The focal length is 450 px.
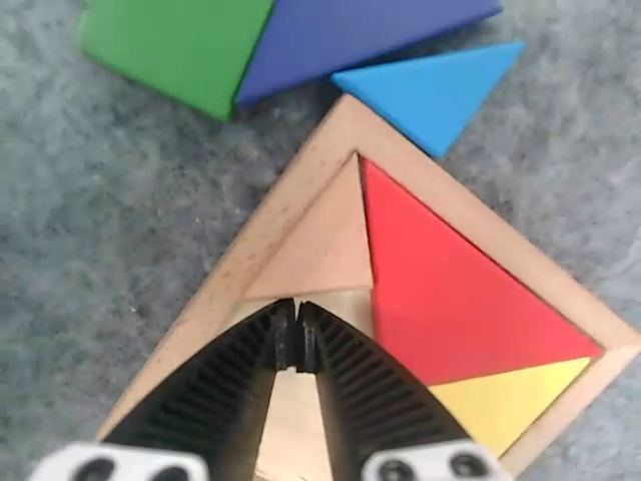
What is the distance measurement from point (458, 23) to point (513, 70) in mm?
23

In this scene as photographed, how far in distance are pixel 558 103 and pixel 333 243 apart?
0.233 feet

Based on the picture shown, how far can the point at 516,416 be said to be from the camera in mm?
143

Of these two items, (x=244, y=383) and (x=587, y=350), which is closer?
(x=244, y=383)

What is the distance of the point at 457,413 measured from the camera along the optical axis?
14.0 cm

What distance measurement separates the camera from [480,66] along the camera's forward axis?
0.108 metres

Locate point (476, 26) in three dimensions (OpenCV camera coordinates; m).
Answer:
(0.036, -0.053, 0.113)

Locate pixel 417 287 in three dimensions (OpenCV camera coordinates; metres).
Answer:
(0.024, 0.013, 0.124)

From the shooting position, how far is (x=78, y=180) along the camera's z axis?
114mm

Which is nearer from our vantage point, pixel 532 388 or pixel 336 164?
pixel 336 164

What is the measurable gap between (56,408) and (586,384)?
162mm

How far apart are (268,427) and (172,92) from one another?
0.325ft

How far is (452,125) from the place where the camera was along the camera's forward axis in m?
0.111

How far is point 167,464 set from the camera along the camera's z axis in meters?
0.071

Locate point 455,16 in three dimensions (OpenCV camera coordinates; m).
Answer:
(0.028, -0.051, 0.103)

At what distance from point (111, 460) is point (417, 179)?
8.7 cm

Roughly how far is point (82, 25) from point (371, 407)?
97mm

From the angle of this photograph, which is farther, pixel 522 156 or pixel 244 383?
pixel 522 156

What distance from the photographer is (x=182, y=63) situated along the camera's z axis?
99mm

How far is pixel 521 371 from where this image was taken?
0.137 m

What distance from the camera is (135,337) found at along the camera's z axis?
0.423 ft
